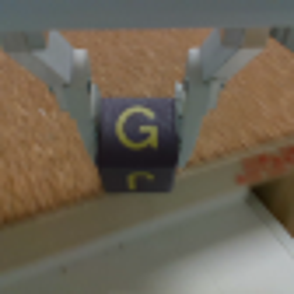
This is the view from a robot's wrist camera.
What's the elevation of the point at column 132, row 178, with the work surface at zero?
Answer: It's 0.8 inches up.
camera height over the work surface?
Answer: It's 6.4 inches up.
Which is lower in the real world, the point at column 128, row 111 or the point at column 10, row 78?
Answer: The point at column 10, row 78 is lower.
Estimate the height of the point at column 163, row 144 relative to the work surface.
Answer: Its height is 1.8 inches.
